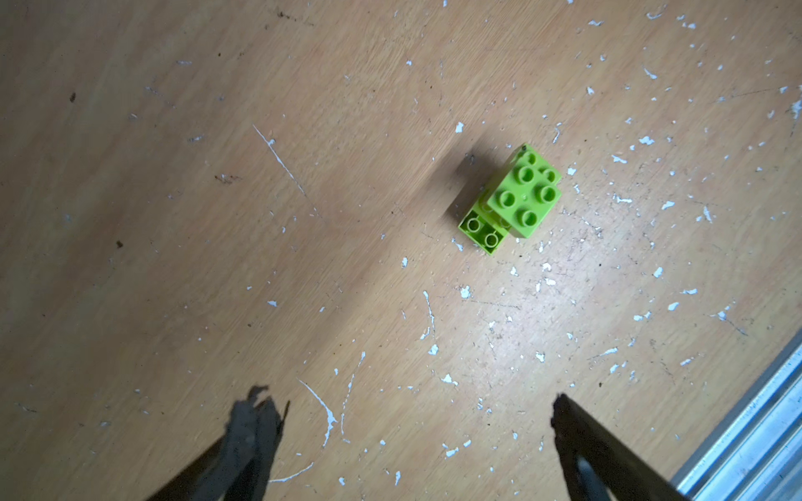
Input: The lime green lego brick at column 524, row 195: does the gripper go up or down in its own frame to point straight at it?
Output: Up
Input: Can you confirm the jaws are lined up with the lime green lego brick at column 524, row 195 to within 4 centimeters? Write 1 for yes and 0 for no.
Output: 0
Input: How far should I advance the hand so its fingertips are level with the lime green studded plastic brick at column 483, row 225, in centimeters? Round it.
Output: Roughly 13 centimeters
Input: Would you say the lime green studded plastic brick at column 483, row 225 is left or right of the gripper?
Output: Right
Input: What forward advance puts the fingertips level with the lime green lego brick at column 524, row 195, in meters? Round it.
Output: Roughly 0.09 meters
